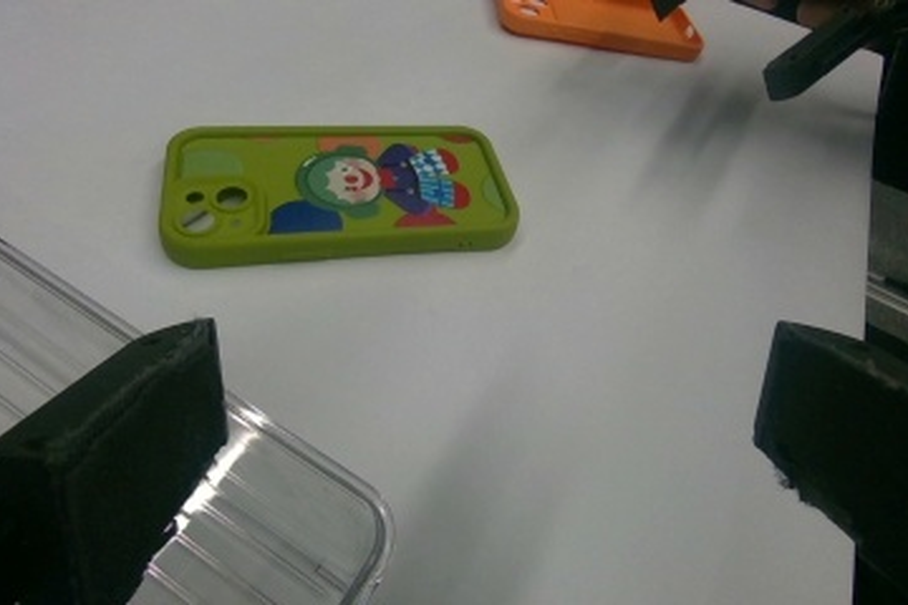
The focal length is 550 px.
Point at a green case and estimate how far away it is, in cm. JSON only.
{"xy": [283, 195], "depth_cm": 23.2}
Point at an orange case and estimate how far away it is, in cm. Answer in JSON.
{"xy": [604, 23], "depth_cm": 40.8}
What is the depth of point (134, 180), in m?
0.238
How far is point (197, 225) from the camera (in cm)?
21.3
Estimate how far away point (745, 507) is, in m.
0.189
